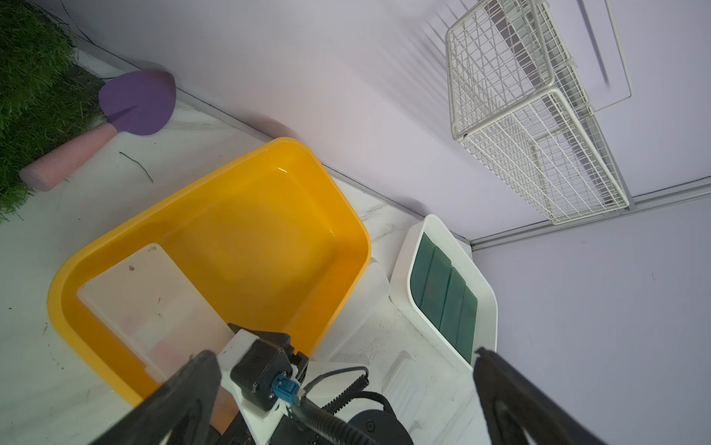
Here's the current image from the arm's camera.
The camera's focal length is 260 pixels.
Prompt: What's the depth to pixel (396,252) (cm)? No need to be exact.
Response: 63 centimetres or so.

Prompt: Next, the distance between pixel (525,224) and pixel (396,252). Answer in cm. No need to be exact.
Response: Straight line: 47 centimetres.

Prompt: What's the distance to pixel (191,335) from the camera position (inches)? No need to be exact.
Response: It's roughly 12 inches from the lens.

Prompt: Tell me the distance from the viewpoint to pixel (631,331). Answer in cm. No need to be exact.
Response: That's 61 centimetres.

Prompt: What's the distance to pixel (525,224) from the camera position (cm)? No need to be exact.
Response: 81 centimetres, roughly.

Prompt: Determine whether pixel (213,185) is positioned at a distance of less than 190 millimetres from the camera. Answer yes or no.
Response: No.

